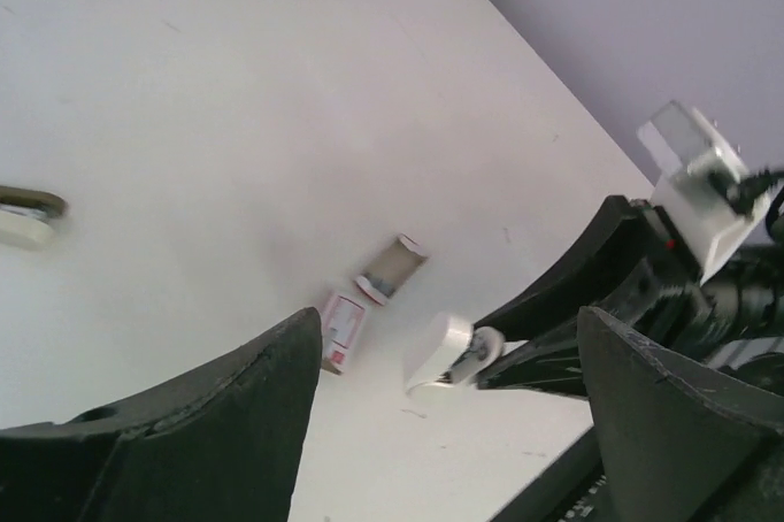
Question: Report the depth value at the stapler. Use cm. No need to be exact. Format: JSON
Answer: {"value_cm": 37}

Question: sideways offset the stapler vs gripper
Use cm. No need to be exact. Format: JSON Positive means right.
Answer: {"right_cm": -33}

